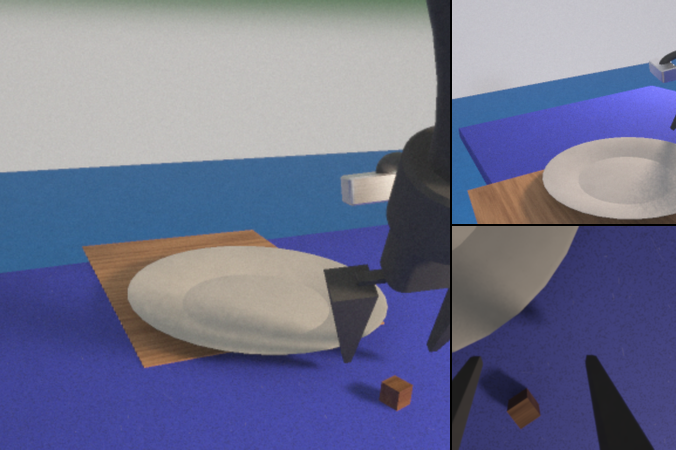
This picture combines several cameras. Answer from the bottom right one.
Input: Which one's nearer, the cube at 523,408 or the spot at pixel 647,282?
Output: The closer one is the cube at 523,408.
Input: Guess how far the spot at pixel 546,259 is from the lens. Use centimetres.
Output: I'd say 11.8 cm.
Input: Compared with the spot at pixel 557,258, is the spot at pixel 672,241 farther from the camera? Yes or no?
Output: yes
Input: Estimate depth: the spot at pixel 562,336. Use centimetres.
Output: It's 14.8 cm away.
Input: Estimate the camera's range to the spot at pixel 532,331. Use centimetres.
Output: Roughly 14.3 cm from the viewpoint.
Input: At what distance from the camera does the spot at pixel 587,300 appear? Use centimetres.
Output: Estimated at 14.8 cm.
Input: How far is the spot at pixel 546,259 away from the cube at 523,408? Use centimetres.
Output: approx 10.1 cm
